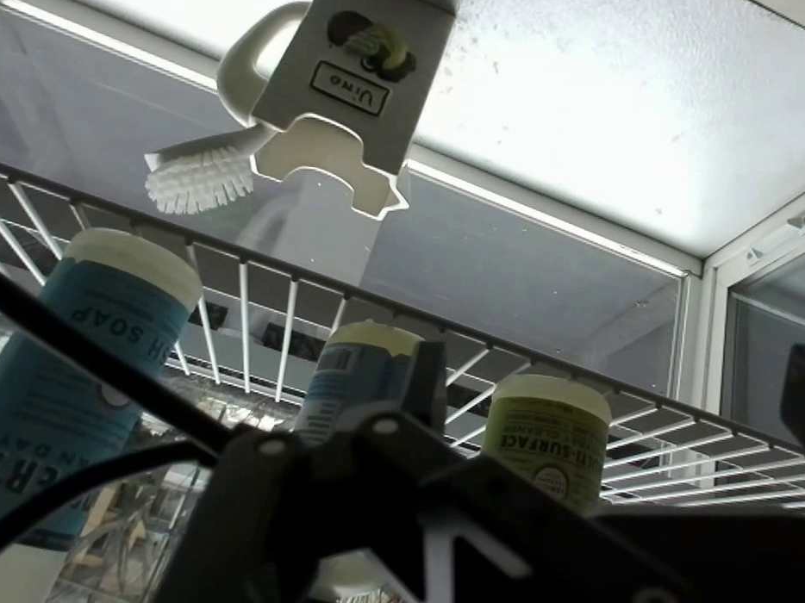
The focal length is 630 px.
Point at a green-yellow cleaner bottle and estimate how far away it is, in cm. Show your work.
Location: (548, 430)
Edges: (485, 429), (605, 450)
Size in the image = sqrt((605 - 485)**2 + (450 - 429)**2) = 122 px
True size ~ 6.4 cm
Distance from the camera = focal length * true size / size in the image = 630 * 6.4 / 122 = 33.0 cm
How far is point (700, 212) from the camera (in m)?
0.724
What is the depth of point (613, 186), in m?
0.719
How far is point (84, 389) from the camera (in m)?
0.277
